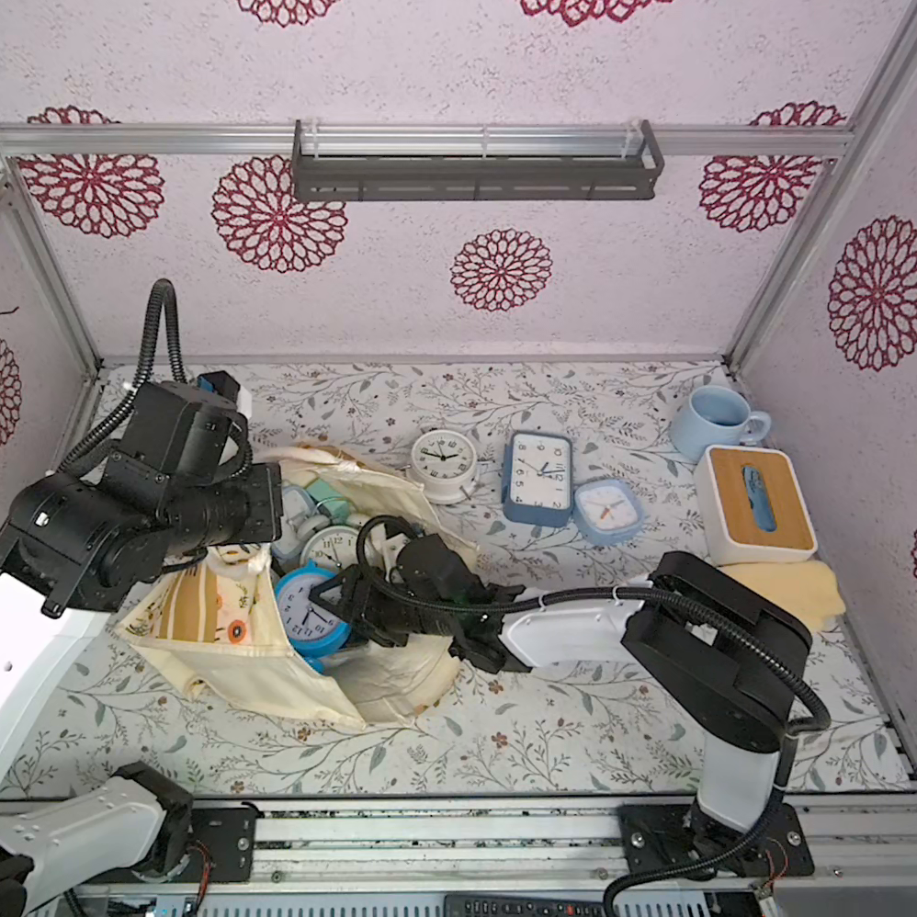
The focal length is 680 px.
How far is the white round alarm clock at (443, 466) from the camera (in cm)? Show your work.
Opposite edges: (443, 429), (443, 502)
True size ≈ 11.8 cm
Size in pixels = 502 - 429 = 73 px
Depth = focal length × true size / size in pixels = 680 × 11.8 / 73 = 109.9 cm
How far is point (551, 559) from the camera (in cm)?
98.4
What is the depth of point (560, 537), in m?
1.01
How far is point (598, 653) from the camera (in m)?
0.59
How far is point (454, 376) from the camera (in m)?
1.22
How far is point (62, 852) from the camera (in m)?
0.51
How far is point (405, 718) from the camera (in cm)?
75.5
